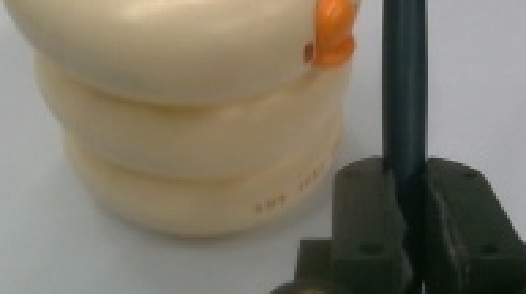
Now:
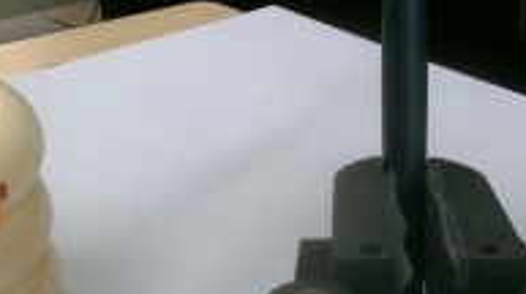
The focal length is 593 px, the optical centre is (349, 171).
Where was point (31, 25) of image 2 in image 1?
out of view
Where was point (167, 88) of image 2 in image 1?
out of view
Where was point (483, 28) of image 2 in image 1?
out of view
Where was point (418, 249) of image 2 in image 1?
on the gripper
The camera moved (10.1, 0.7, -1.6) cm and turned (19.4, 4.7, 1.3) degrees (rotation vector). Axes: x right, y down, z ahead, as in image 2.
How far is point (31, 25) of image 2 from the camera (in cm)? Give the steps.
Same point in image 1: out of view, so can't triangulate
Depth by eye ≈ 164.9 cm
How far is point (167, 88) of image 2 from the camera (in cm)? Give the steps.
Same point in image 1: out of view, so can't triangulate
Depth by eye ≈ 45.6 cm
